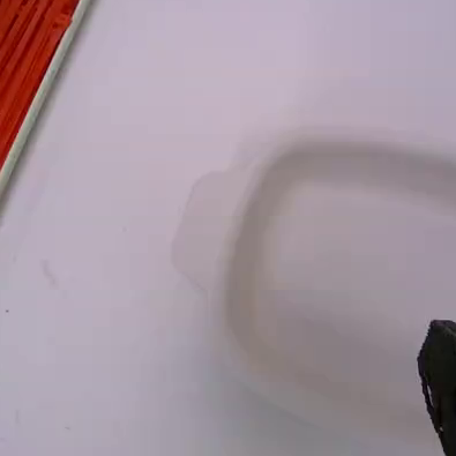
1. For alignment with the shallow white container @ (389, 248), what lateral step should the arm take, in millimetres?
Right: 104 mm.
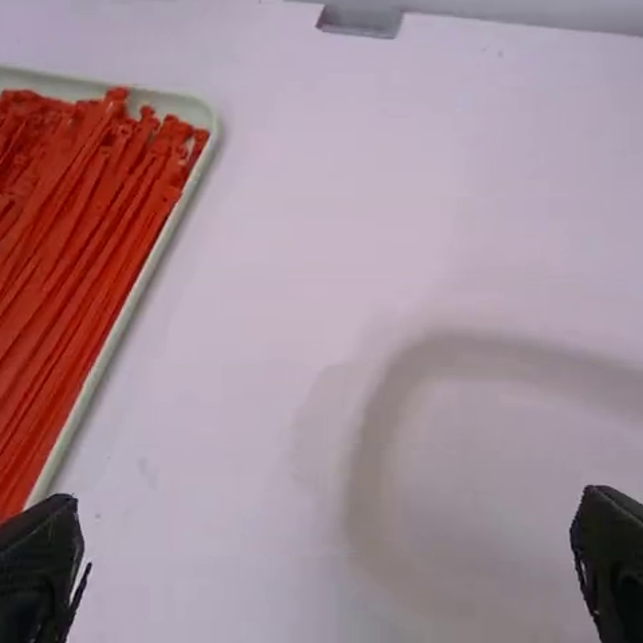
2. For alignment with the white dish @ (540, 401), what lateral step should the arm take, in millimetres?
Right: 110 mm.
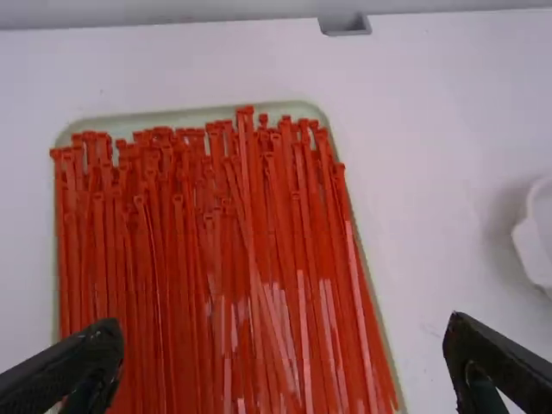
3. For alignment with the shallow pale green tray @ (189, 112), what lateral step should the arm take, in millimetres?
Left: 95 mm.
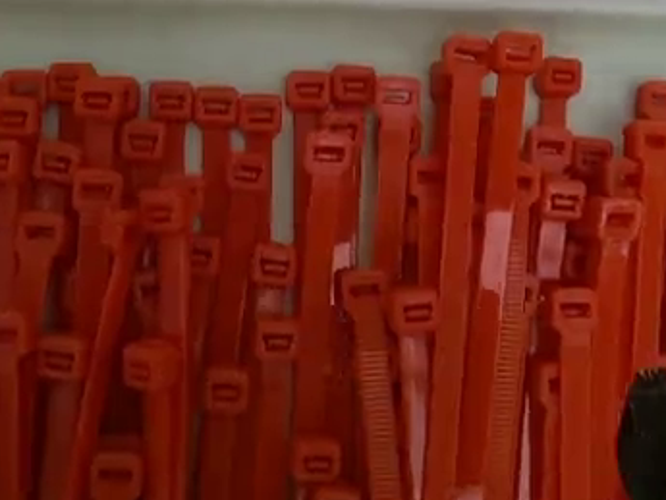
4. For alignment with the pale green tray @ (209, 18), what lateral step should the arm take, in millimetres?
Left: 12 mm.
